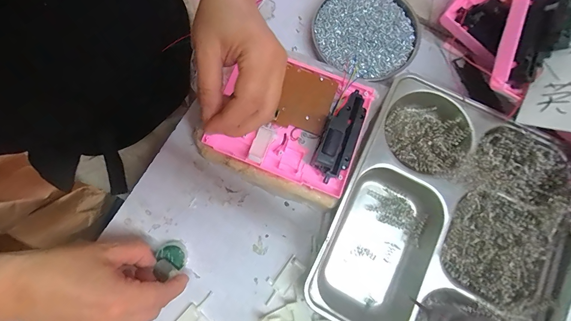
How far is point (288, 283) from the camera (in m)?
0.325
